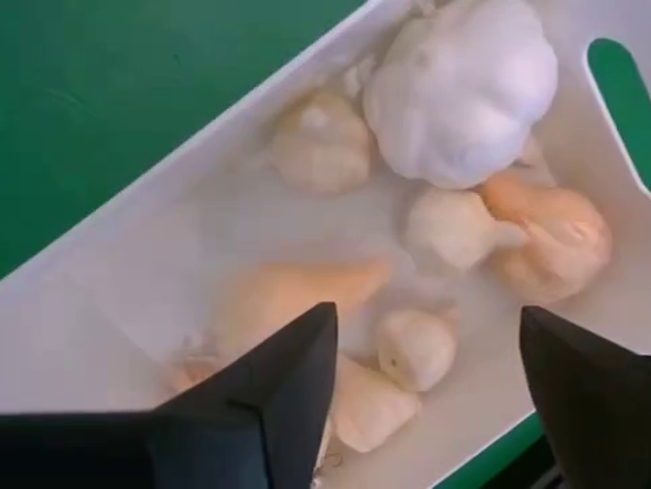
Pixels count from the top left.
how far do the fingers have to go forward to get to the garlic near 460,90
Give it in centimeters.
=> 4cm
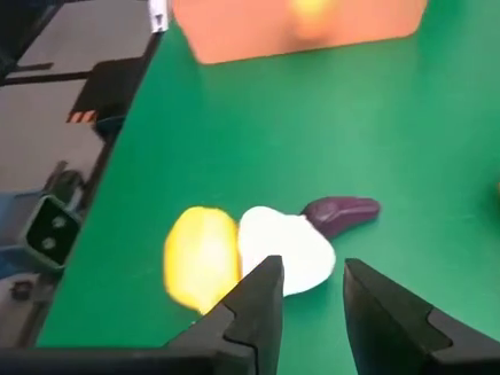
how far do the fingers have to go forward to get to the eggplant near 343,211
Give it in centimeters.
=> 14cm
